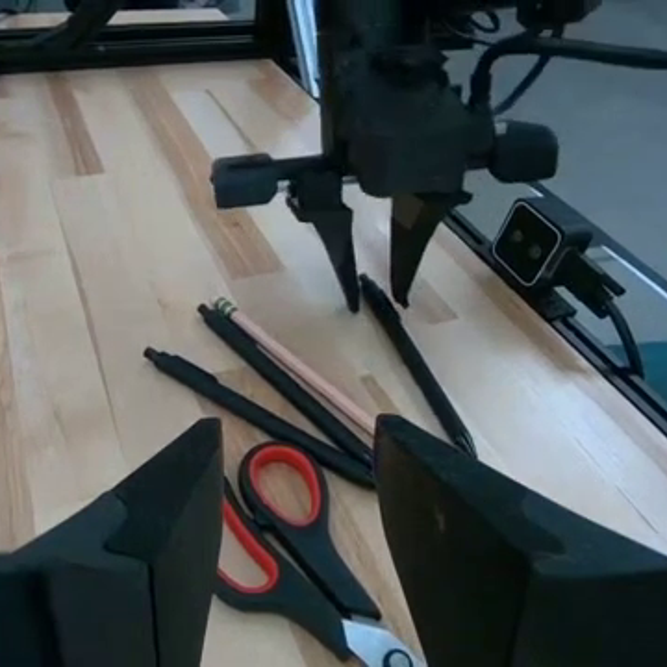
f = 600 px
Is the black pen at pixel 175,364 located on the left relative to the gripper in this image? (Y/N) Y
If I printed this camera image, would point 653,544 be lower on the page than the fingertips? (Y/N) Y
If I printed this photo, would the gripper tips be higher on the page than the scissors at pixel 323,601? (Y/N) Y
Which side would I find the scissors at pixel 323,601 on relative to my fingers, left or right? Right
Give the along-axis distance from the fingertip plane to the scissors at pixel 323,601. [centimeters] 8.8 centimeters
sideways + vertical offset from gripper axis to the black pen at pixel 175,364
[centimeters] Left by 5.1 centimeters; down by 6.6 centimeters
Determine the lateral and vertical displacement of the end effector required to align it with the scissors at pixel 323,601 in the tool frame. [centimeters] Right by 1.8 centimeters; down by 12.0 centimeters
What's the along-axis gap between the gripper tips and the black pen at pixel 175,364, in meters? 0.200 meters
